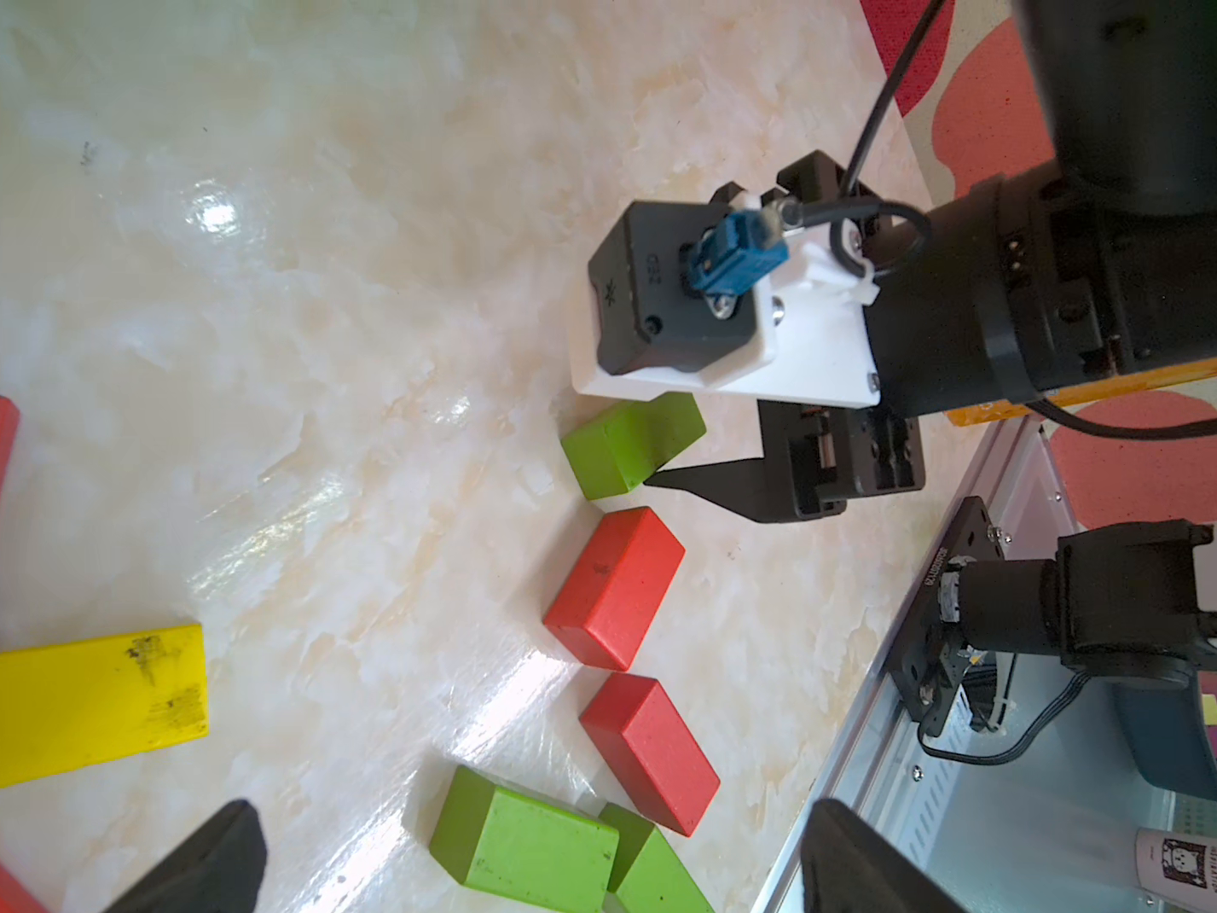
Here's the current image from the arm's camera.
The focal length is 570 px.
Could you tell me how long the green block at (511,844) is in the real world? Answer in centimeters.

approx. 6.6 centimeters

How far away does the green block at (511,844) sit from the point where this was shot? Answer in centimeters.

approx. 19.4 centimeters

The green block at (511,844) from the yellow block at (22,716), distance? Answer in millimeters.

approx. 142 millimeters

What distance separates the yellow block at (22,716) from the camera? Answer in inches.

approx. 5.6 inches

